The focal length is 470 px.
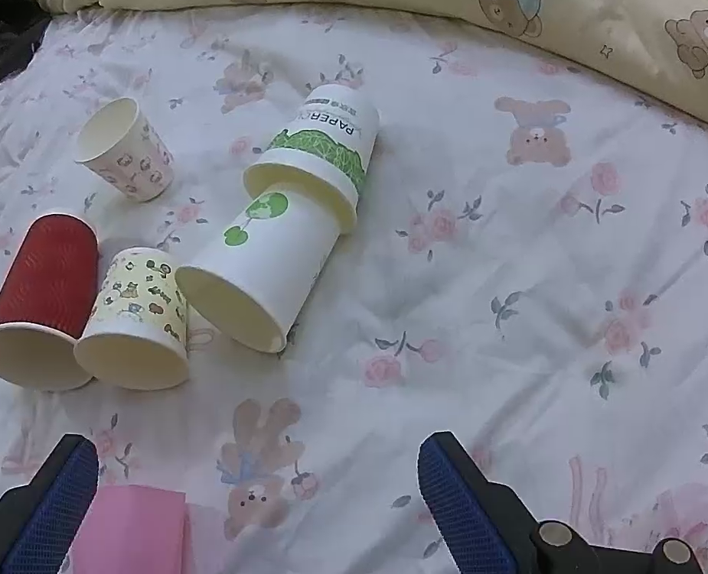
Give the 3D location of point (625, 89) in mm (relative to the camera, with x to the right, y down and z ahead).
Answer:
(197, -137, 270)

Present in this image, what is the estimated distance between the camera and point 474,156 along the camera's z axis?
0.284 m

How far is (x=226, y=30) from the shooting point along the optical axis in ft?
1.467

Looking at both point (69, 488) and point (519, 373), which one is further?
point (519, 373)

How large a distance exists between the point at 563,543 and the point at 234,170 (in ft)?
1.115

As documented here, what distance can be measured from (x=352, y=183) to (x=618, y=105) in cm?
19.4

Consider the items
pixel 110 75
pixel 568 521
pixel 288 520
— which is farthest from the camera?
pixel 110 75

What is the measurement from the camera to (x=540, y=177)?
263mm

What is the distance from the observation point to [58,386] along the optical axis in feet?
0.941

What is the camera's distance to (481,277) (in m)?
0.253

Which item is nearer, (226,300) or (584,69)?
(226,300)

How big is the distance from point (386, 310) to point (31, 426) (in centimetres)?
27.6

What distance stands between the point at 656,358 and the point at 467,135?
0.177 m

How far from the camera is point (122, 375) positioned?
0.853 feet

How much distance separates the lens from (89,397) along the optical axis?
0.288 m

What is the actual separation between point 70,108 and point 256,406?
47.2cm

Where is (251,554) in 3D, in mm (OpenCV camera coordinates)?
(-47, 136, 208)

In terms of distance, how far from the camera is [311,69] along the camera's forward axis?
1.181 ft

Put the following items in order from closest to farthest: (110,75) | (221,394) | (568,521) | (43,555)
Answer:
(43,555)
(568,521)
(221,394)
(110,75)

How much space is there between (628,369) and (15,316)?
1.135 ft

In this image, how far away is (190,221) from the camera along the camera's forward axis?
1.108 ft

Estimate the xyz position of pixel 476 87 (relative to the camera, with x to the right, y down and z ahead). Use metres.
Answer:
(0.091, -0.139, 0.306)
